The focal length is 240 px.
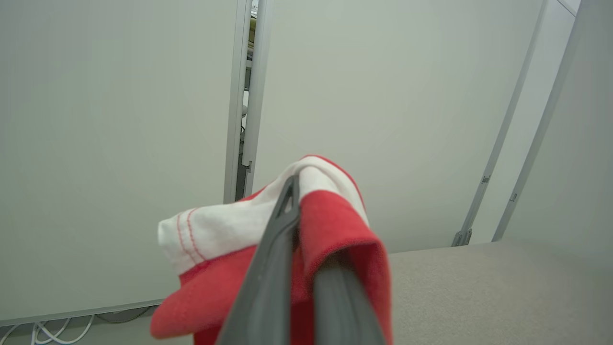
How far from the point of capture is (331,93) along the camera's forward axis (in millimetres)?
627

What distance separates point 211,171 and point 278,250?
56.8 cm

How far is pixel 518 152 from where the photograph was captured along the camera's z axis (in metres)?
0.880

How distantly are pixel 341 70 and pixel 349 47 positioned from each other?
61mm

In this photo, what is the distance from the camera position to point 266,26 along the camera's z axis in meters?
0.518

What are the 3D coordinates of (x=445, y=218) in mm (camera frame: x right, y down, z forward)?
(623, 204, 1014)

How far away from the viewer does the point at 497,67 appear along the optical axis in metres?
0.806

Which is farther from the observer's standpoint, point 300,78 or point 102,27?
point 300,78

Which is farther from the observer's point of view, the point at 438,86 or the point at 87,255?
the point at 438,86

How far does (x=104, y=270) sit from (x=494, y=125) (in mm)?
1393

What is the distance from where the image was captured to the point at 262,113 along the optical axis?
58.4 cm

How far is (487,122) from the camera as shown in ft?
2.916

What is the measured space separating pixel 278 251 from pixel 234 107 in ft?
1.789

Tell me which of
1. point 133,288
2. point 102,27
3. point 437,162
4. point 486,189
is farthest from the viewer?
point 486,189

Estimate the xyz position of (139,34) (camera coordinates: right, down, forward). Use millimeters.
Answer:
(-324, -269, 439)

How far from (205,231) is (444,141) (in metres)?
0.935

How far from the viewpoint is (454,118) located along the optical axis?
81.9 cm

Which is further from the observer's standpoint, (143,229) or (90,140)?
(143,229)

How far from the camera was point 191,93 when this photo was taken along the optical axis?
1.675ft

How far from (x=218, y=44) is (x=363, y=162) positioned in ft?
1.687

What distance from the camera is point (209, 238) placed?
10.3 cm

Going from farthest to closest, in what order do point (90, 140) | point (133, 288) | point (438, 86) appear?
point (438, 86), point (133, 288), point (90, 140)

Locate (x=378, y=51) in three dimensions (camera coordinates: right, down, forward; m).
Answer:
(0.201, -0.330, 0.629)
